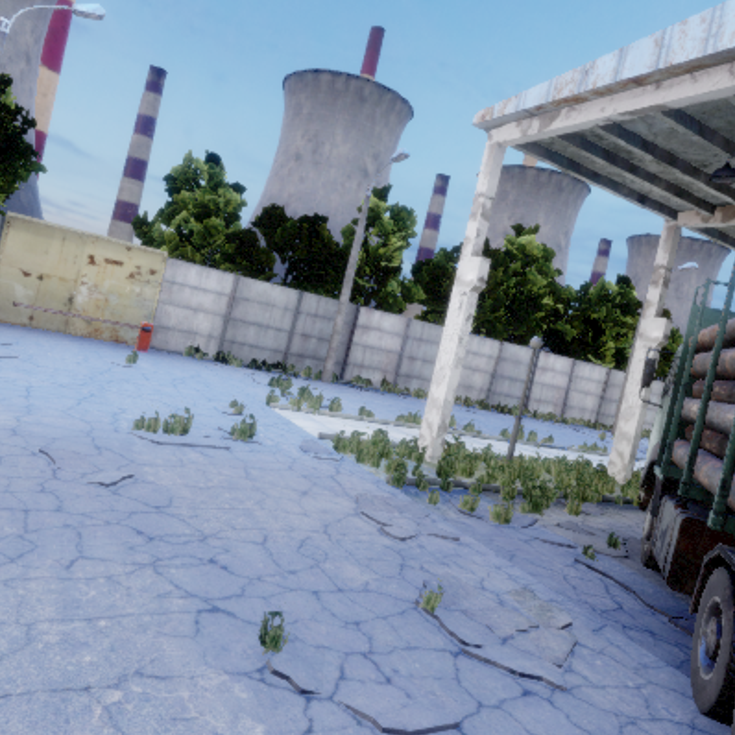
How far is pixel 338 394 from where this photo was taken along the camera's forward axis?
23115 mm

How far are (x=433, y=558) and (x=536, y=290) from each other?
32.3 metres

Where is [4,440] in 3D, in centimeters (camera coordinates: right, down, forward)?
(-511, 101, 810)

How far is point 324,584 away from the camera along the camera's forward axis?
245 inches

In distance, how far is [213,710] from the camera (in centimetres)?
396

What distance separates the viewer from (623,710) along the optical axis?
5323 millimetres

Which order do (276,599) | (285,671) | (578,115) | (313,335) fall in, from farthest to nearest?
(313,335) > (578,115) > (276,599) > (285,671)

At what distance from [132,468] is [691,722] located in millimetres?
6912

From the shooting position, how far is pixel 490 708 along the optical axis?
4.83m

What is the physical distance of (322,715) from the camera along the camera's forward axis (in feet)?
13.8

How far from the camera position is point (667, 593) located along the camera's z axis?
341 inches

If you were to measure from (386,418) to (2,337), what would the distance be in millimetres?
12169

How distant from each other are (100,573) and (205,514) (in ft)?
6.75

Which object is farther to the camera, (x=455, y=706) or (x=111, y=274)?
(x=111, y=274)

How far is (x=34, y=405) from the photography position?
10.3 m

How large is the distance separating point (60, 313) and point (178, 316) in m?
4.76

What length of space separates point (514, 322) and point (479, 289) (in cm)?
2065

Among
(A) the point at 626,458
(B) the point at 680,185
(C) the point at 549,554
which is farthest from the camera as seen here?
(A) the point at 626,458

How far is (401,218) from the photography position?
31.8 metres

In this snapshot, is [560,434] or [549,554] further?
[560,434]

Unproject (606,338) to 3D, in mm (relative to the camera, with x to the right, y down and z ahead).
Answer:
(15662, -2024, 39942)

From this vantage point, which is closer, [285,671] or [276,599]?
[285,671]

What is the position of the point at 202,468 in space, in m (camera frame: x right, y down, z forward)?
(-2.57, 1.53, 9.12)
